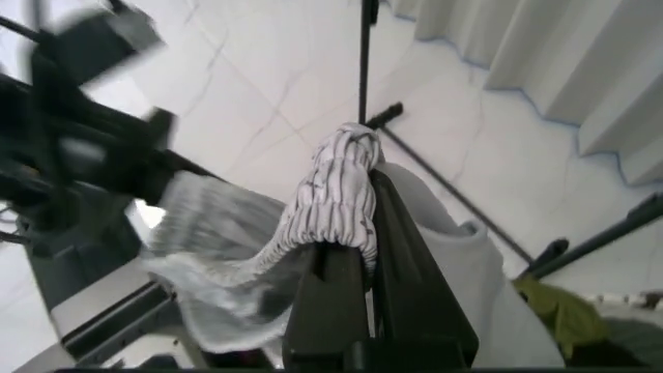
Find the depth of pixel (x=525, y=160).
Its depth is about 117.1 centimeters.
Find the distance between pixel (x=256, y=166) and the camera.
Depth: 121.5 centimeters.
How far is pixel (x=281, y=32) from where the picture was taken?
Looks like 160.2 centimeters.
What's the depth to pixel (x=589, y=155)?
About 115.1 centimeters from the camera.
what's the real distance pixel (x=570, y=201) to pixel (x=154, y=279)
That's roughly 121.2 centimeters.
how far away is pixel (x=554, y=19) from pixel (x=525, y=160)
The distance is about 46.0 centimeters.
